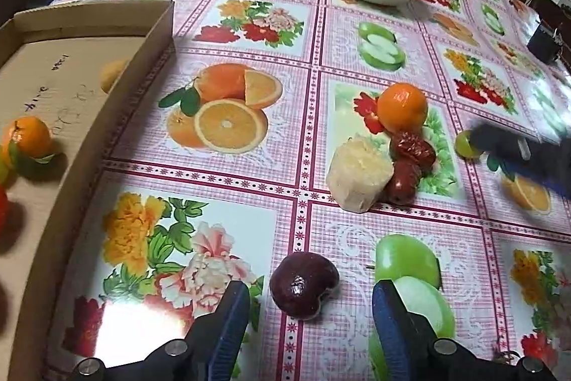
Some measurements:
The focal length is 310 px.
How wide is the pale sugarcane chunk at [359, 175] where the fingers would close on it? 3.3 cm
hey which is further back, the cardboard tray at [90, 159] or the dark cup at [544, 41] the dark cup
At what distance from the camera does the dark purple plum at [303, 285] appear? 12.3 cm
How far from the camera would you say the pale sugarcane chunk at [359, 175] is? 15.3 cm
